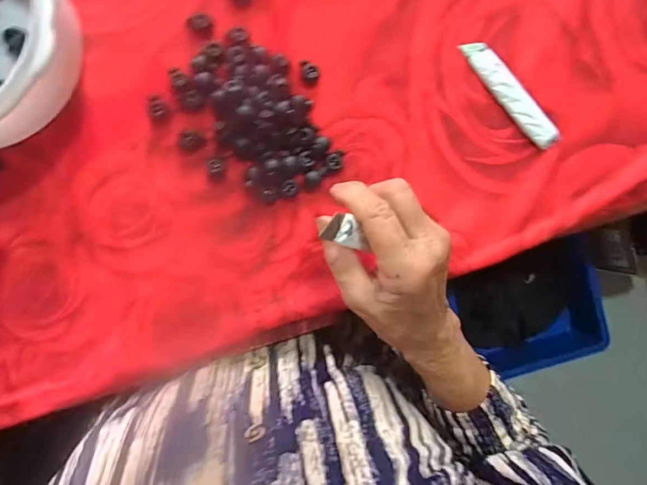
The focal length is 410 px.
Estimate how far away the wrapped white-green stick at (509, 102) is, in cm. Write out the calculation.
Edge pixels: (468, 43), (552, 145)
Actual size ≈ 11.0 cm
Apparent size = √((552 − 468)² + (145 − 43)²) = 132 px
Depth = focal length × actual size ÷ apparent size = 410 × 11.0 ÷ 132 = 34.2 cm
